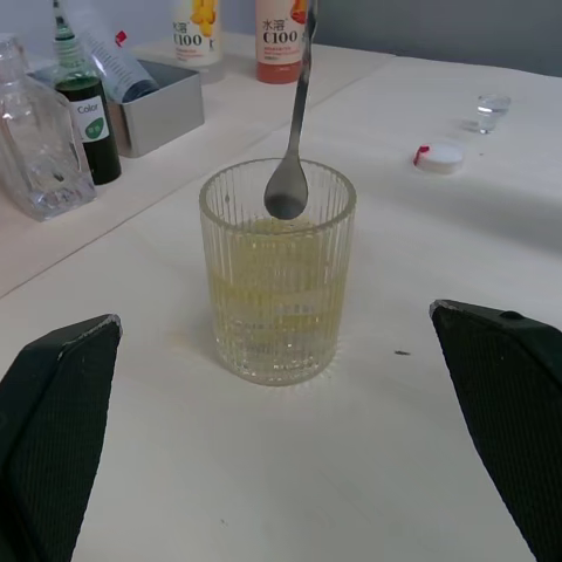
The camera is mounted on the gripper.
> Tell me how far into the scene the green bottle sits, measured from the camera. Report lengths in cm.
36.2 cm
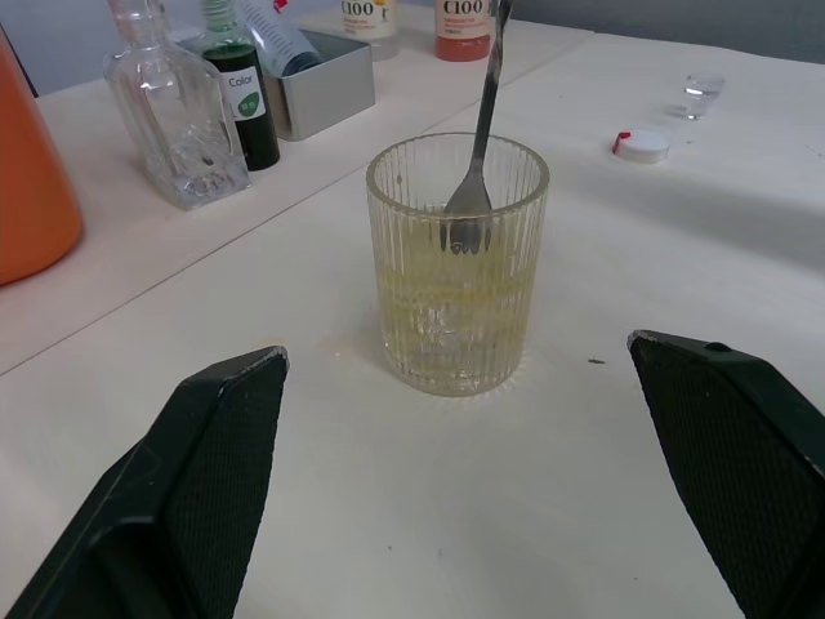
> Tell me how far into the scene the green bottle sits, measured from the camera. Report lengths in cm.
34.4 cm
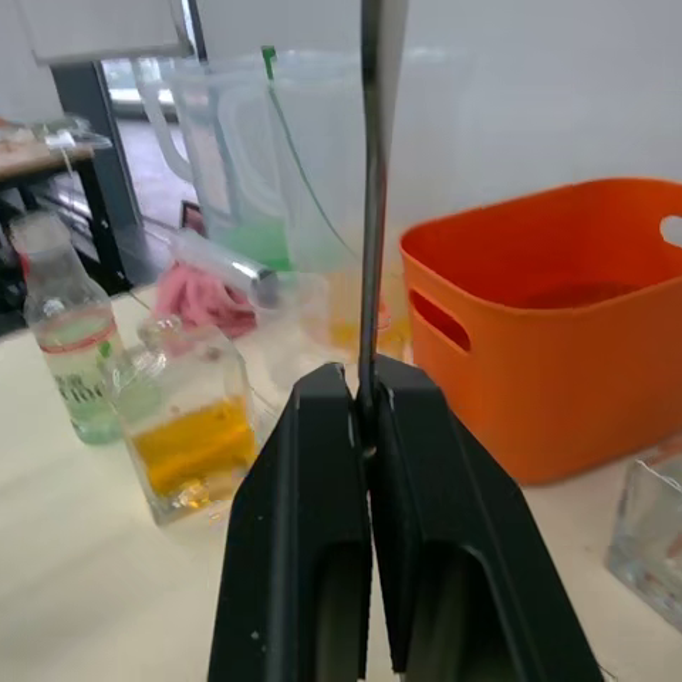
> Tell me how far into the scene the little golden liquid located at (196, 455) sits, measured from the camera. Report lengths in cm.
39.6 cm
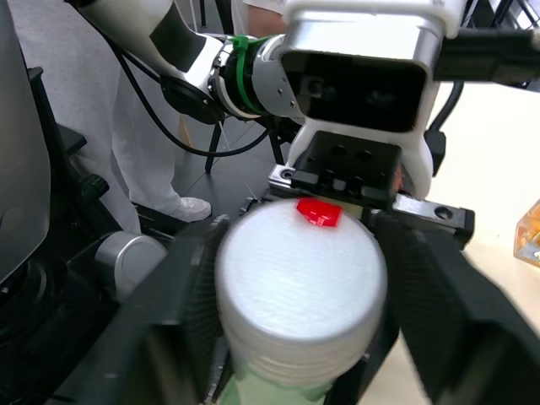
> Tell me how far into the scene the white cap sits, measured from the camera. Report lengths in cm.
7.6 cm
